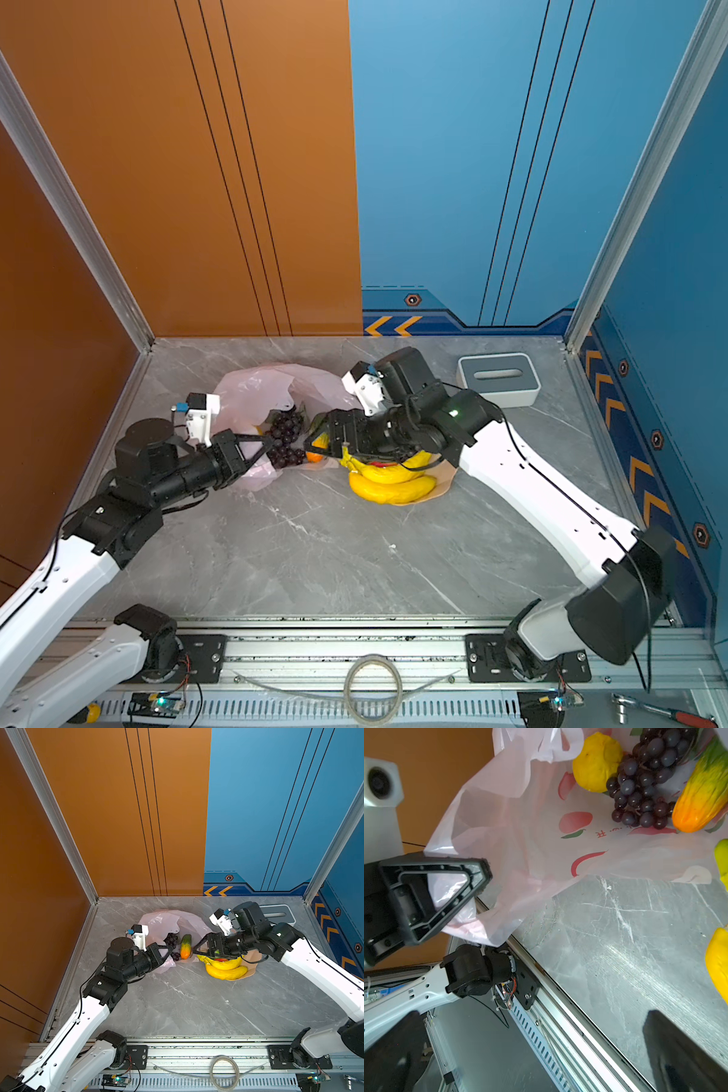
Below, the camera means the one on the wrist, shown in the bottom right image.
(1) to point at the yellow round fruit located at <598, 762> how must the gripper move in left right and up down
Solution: right by 9.2 cm, up by 9.8 cm
